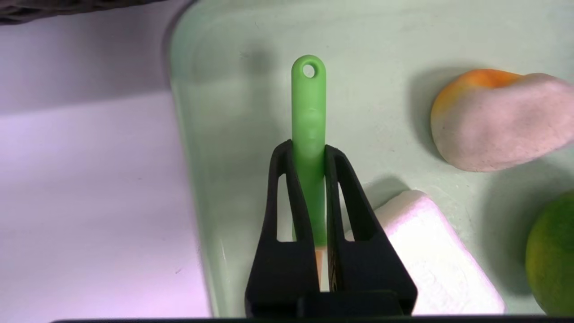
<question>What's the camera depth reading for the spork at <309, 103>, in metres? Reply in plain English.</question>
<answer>Estimated at 0.138 meters.</answer>
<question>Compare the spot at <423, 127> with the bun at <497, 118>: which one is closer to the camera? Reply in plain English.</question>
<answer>The closer one is the bun at <497, 118>.</answer>
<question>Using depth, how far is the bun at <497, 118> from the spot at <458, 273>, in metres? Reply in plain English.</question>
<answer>The distance is about 0.081 meters.</answer>
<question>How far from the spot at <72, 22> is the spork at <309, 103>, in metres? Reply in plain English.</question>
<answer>Best guess: 0.142 meters.</answer>
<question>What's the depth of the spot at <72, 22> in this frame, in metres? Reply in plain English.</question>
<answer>Around 0.160 meters.</answer>
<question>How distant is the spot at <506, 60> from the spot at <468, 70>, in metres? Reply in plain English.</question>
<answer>Looks like 0.023 meters.</answer>
